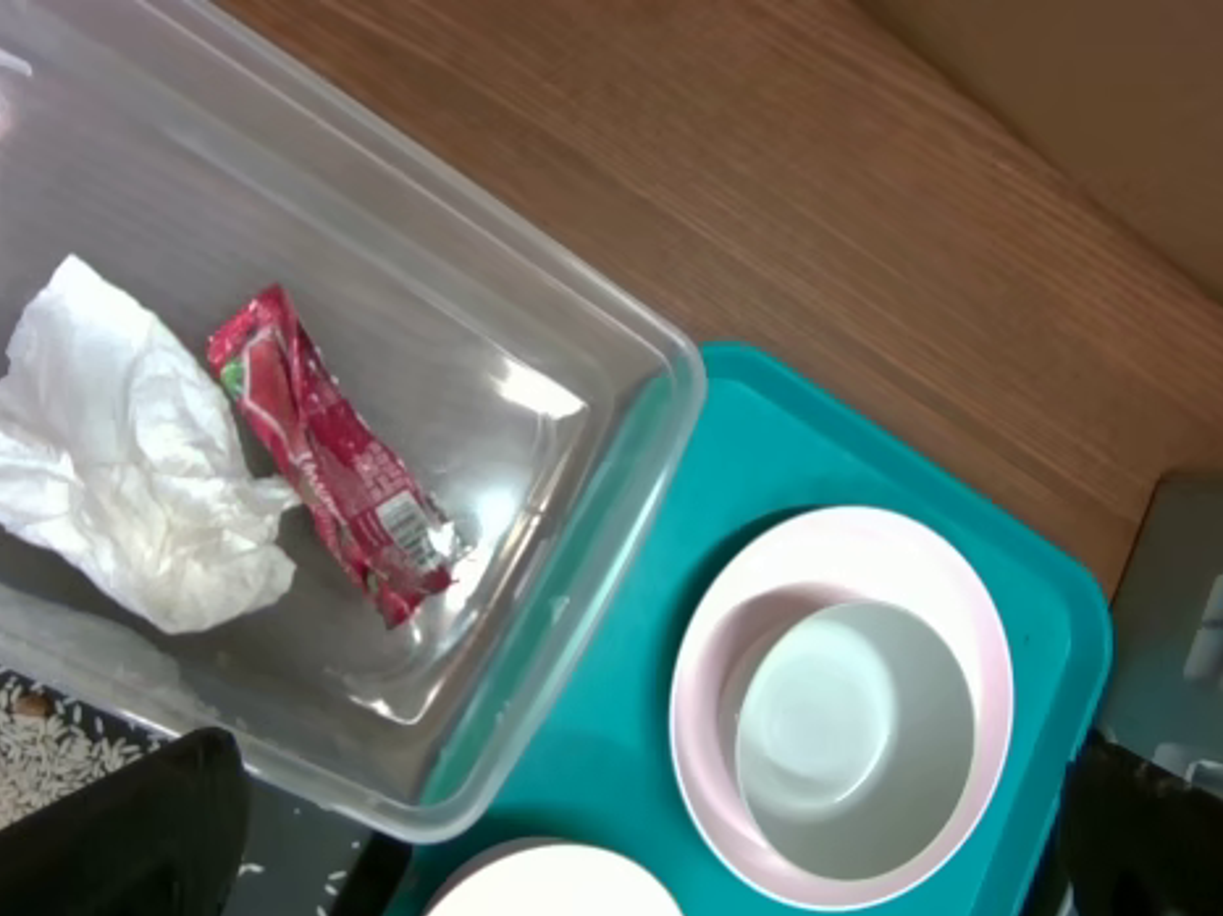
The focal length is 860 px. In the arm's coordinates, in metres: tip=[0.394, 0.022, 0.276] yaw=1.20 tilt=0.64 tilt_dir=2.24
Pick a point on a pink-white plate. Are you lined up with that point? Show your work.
Pink-white plate: pixel (851, 552)
Where the gripper would land if lowered straight down: (416, 607)
Offset right in the picture ≈ 0.202 m
Offset up in the picture ≈ 0.025 m
Picture right, in the arm's axes = (cos(yaw), sin(yaw)) = (cos(1.20), sin(1.20)) = (0.362, 0.932)
Picture up, in the arm's axes = (-sin(yaw), cos(yaw)) = (-0.932, 0.362)
Move = offset right × picture right + offset up × picture up = 0.202 × (0.362, 0.932) + 0.025 × (-0.932, 0.362) = (0.050, 0.197) m
Goal = tip + move = (0.394, 0.022) + (0.050, 0.197) = (0.444, 0.219) m
Length of the move = √(0.050² + 0.197²) = 0.203 m
Lined up (within 0.02 m)? 0.203 ≥ 0.02, so no
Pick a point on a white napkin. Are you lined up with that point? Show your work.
White napkin: pixel (93, 458)
Where the gripper would land if lowered straight down: (416, 607)
Offset right in the picture ≈ -0.112 m
Offset up in the picture ≈ 0.053 m
Picture right, in the arm's axes = (cos(yaw), sin(yaw)) = (cos(1.20), sin(1.20)) = (0.362, 0.932)
Picture up, in the arm's axes = (-sin(yaw), cos(yaw)) = (-0.932, 0.362)
Move = offset right × picture right + offset up × picture up = -0.112 × (0.362, 0.932) + 0.053 × (-0.932, 0.362) = (-0.090, -0.085) m
Goal = tip + move = (0.394, 0.022) + (-0.090, -0.085) = (0.304, -0.063) m
Length of the move = √((-0.090)² + (-0.085)²) = 0.124 m
Lined up (within 0.02 m)? 0.124 ≥ 0.02, so no
